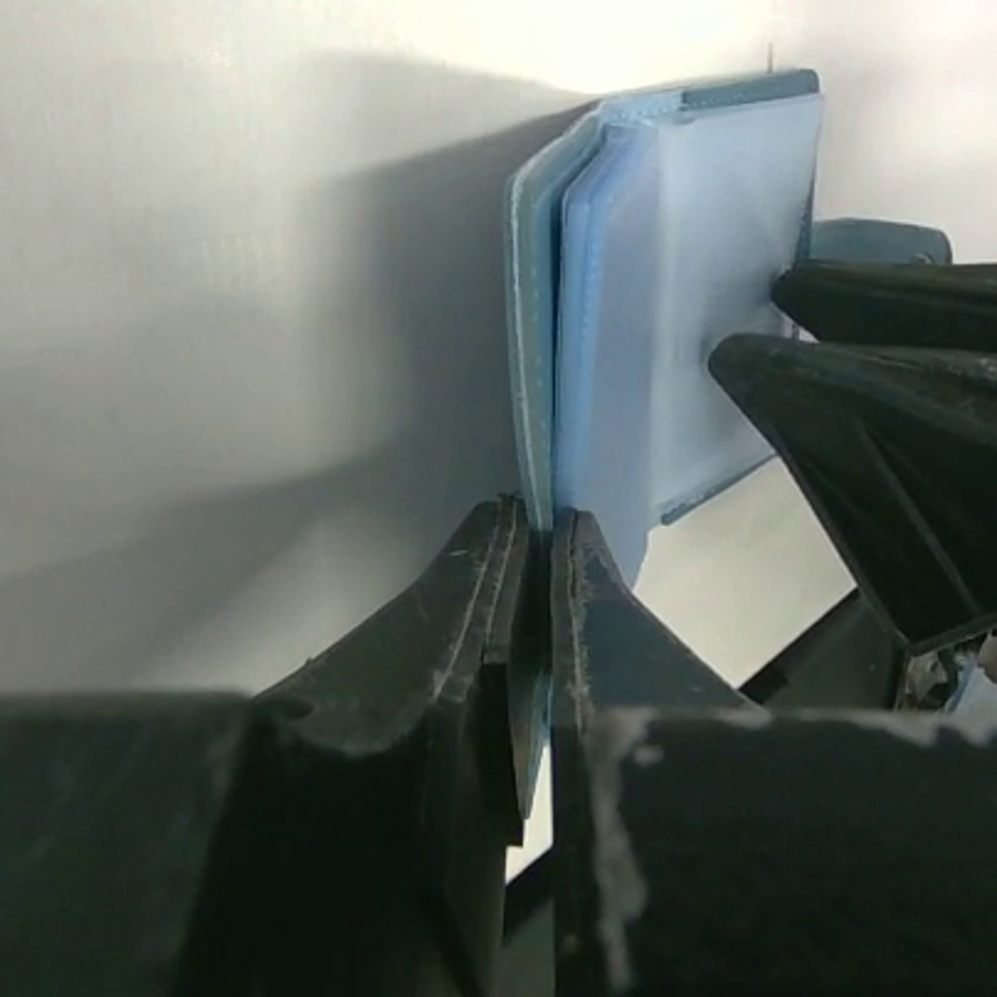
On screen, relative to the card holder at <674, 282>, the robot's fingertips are lower.
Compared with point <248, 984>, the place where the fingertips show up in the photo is higher.
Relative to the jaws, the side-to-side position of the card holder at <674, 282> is 25 mm right.
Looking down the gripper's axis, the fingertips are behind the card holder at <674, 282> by 72 mm.
